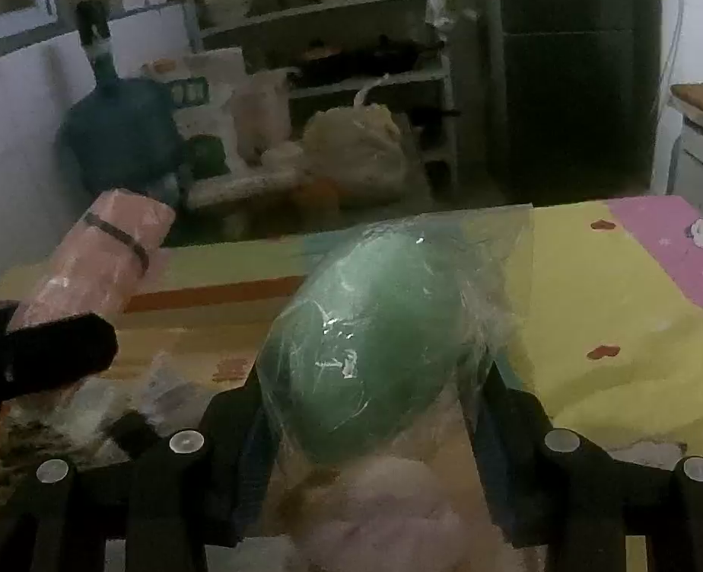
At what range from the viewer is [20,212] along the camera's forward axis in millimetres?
759

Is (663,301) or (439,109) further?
(439,109)

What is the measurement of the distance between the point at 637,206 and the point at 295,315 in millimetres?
358

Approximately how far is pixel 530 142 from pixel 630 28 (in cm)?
64.0

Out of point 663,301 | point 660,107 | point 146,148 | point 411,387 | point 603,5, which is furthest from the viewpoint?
point 660,107

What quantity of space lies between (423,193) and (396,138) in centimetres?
13.9

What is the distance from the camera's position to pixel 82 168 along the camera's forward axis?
0.939 metres

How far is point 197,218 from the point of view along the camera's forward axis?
999 mm

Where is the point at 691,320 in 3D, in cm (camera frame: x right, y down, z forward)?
(20.7, 2.8, 23.4)

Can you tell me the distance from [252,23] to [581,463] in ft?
6.770

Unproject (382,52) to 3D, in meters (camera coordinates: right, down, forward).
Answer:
(0.116, -0.926, 1.704)

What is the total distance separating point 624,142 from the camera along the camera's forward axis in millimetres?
1679

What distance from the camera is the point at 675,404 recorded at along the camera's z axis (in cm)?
19.4

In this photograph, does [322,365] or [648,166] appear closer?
[322,365]

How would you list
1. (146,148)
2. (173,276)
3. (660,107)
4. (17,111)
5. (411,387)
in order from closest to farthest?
(411,387)
(173,276)
(17,111)
(146,148)
(660,107)

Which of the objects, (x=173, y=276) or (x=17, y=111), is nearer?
(x=173, y=276)

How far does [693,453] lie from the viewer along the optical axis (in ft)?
0.555

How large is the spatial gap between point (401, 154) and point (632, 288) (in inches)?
30.22

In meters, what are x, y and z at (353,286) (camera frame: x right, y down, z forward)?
(0.000, 0.000, 0.101)

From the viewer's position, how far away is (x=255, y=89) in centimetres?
125.3

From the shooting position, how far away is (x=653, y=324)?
24.0 centimetres

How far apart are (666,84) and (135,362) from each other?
2.047 m

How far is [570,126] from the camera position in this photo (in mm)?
1638
